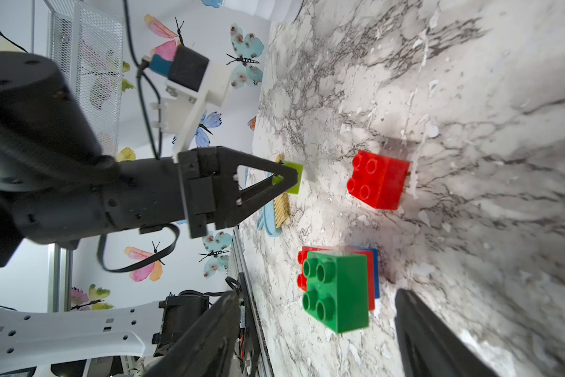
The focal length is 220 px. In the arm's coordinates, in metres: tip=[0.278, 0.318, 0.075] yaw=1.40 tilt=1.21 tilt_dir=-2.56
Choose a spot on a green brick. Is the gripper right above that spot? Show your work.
Green brick: pixel (335, 290)
Spot straight below the gripper: (346, 301)
Offset right in the image: about -0.003 m
Offset up in the image: about 0.004 m
Image right, in the arm's axes = (cos(yaw), sin(yaw)) = (cos(1.40), sin(1.40)) = (0.170, 0.985)
Image up, in the arm's axes = (-sin(yaw), cos(yaw)) = (-0.985, 0.170)
Move = offset right * image right + offset up * image up = -0.003 * (0.170, 0.985) + 0.004 * (-0.985, 0.170) = (-0.004, -0.002) m
New position = tip + move = (0.278, 0.318) + (-0.004, -0.002) = (0.274, 0.316) m
Distance to move = sqrt((-0.004)^2 + (-0.002)^2) = 0.004 m
Lined up (within 0.02 m)? 0.004 < 0.02, so yes
